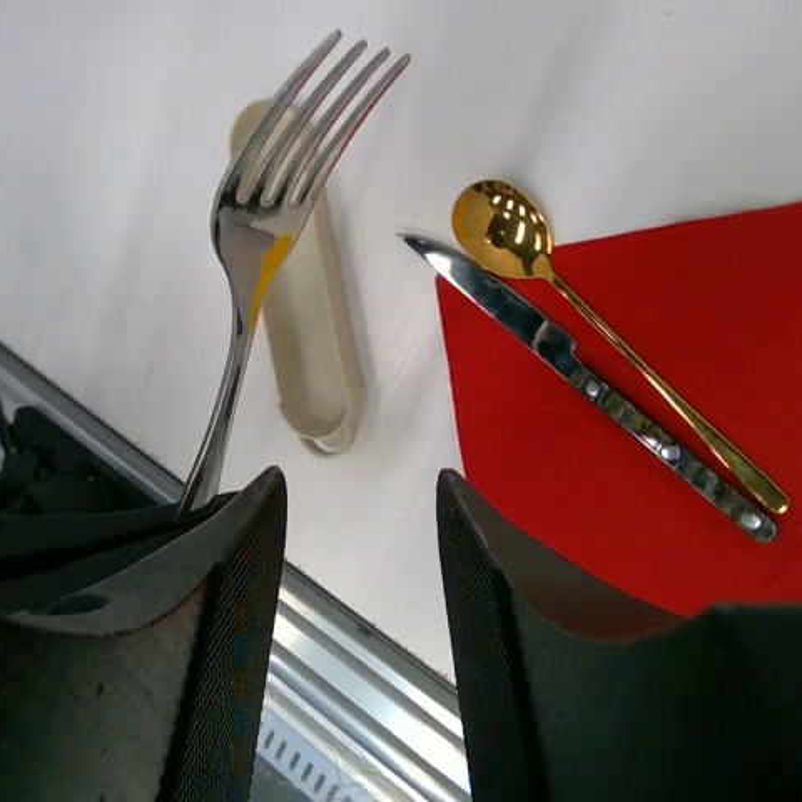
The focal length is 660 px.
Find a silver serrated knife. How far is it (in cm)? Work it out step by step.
Location: (552, 343)
Endpoints: (425, 238), (775, 533)
Size in the image = √((775 − 425)² + (533 − 238)²) = 458 px
Real size ≈ 21.9 cm
Distance = focal length × real size / size in the image = 660 × 21.9 / 458 = 31.6 cm
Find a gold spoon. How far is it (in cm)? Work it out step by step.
Location: (498, 224)
Endpoints: (464, 190), (784, 511)
Size in the image = √((784 − 464)² + (511 − 190)²) = 453 px
Real size ≈ 20.7 cm
Distance = focal length × real size / size in the image = 660 × 20.7 / 453 = 30.2 cm
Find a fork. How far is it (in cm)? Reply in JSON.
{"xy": [269, 191], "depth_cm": 14.7}
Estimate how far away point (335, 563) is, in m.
0.407
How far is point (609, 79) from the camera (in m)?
0.299
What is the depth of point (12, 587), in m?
0.170
